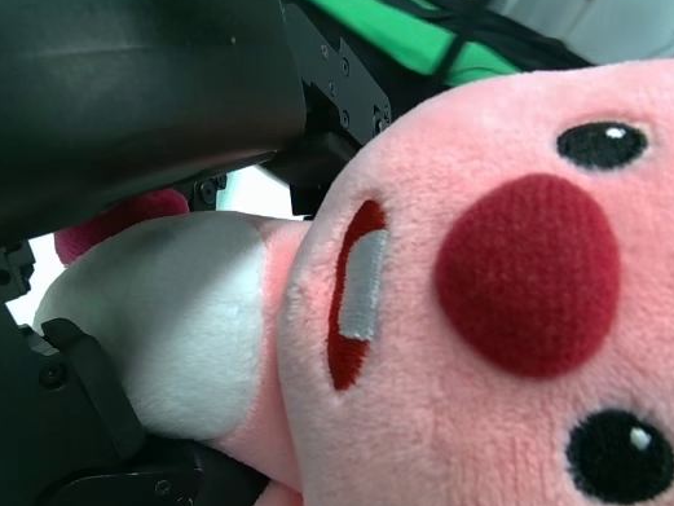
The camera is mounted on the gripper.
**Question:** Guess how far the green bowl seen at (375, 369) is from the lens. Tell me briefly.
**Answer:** I'd need a view that shows the green bowl, and this one doesn't.

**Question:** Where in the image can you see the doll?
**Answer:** (503, 338)

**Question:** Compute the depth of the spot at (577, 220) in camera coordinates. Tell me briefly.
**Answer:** I'd estimate 2.6 in.

